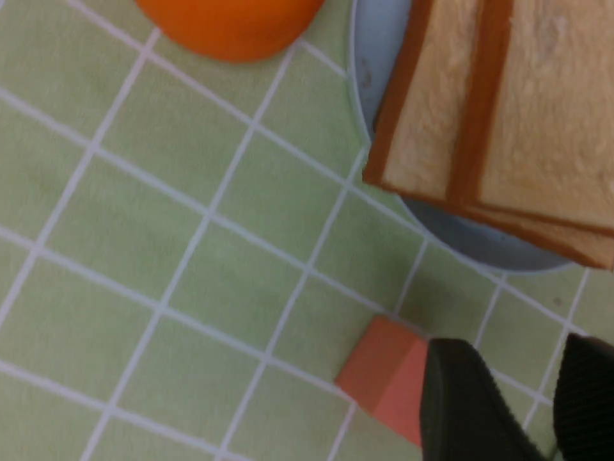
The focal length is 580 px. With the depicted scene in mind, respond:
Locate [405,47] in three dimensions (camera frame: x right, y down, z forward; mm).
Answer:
(38, -70, 224)

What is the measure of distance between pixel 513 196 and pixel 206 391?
0.139 metres

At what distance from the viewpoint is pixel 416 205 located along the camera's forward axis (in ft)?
0.816

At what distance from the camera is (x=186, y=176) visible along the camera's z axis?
22.5cm

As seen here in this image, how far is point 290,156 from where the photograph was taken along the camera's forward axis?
24.3cm

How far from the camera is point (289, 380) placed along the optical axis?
0.245 metres

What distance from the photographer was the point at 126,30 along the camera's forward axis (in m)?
0.215

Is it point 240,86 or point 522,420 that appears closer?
point 240,86

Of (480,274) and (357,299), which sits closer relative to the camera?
(357,299)

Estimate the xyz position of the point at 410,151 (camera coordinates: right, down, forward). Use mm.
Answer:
(37, -28, 208)

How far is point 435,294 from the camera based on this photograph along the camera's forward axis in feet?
0.903

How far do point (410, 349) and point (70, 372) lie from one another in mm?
128

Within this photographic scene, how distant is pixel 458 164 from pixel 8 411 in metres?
0.182

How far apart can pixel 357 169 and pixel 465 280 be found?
79 mm

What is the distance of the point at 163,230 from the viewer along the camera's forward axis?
0.222m

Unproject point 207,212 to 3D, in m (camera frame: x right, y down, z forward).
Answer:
(-0.040, -0.007, 0.229)

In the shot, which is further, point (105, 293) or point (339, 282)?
point (339, 282)

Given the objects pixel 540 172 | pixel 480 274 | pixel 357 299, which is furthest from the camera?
pixel 480 274

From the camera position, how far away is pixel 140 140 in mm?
217

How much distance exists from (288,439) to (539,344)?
14.3cm

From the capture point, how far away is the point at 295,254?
245 mm

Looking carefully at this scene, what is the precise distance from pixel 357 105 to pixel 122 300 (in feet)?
0.389

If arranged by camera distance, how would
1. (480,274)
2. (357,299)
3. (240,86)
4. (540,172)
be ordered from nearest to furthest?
(540,172) < (240,86) < (357,299) < (480,274)
